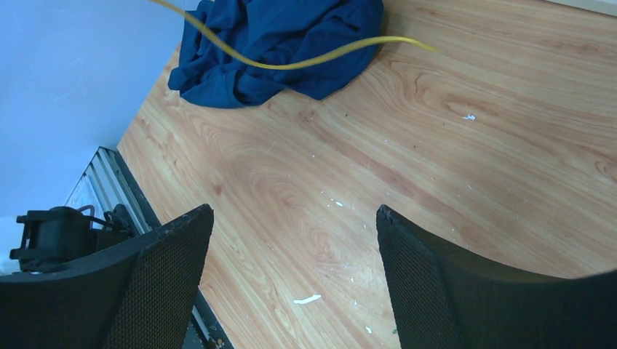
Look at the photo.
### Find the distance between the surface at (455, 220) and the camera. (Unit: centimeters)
27.4 centimeters

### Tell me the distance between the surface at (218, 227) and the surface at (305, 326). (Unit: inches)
7.2 inches

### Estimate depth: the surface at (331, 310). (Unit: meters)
0.313 meters

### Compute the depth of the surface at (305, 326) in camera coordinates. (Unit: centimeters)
32.3 centimeters

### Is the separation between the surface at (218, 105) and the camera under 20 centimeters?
No

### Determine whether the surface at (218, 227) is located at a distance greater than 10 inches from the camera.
Yes

